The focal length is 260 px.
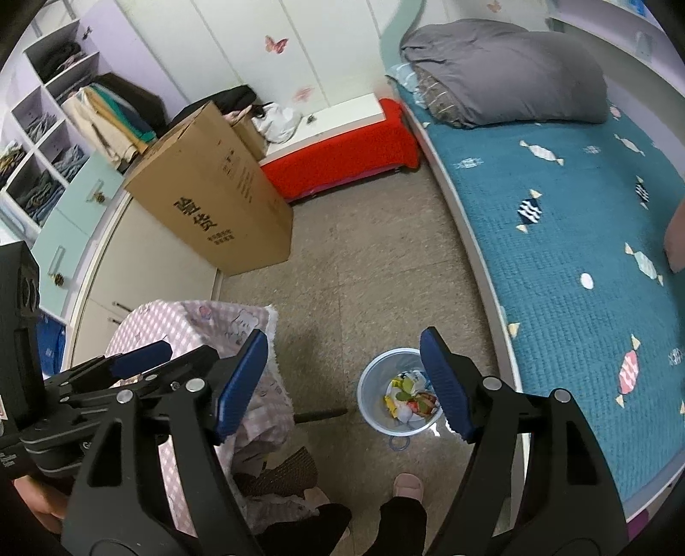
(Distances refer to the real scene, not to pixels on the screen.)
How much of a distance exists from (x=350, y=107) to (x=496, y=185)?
950 millimetres

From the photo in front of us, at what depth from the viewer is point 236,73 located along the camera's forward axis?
42.79 inches

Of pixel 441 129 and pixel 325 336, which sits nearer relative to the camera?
pixel 441 129

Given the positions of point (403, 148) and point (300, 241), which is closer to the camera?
point (403, 148)

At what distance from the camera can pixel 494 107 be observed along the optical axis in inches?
27.17

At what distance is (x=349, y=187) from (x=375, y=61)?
0.763 m

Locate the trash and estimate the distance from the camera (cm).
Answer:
[411,400], 75.0 cm

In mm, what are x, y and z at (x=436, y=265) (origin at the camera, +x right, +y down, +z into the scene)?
(377, 6, 1062)

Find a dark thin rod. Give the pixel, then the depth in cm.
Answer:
(321,414), 70.0 cm

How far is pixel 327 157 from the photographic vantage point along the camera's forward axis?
125.0 centimetres

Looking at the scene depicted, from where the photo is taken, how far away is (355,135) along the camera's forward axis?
1156mm

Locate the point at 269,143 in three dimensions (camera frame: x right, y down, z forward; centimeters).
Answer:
(-41.9, -66.7, 131.0)

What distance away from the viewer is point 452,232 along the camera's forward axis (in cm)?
111.0

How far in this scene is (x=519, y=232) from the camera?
0.559 meters

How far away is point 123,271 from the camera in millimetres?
809

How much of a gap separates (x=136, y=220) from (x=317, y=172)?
3.105 ft

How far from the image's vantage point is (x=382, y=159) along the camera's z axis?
128.4cm

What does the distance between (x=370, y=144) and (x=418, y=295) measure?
0.749m

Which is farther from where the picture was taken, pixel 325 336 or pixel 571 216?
pixel 325 336
